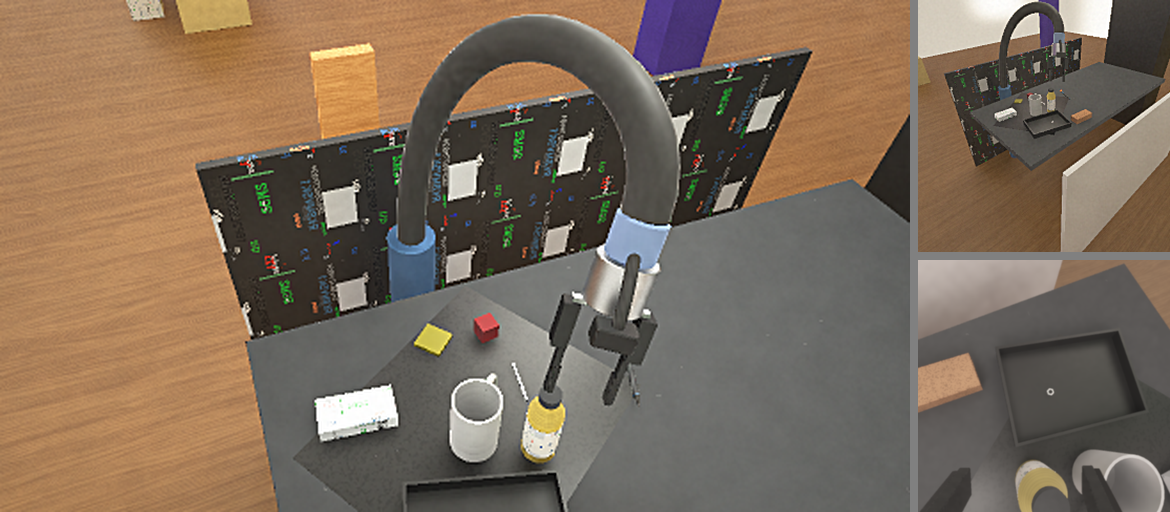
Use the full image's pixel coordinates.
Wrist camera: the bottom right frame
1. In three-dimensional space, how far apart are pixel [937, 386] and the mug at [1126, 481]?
0.284m
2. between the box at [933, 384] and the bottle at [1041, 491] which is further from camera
the box
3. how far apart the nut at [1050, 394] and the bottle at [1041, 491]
0.169m
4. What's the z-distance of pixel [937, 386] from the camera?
0.277m
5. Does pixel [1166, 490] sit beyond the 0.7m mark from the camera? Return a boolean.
false
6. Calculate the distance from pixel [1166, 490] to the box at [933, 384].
0.380m
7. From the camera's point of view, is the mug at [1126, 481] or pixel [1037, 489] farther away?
the mug at [1126, 481]
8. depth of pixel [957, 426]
0.297m
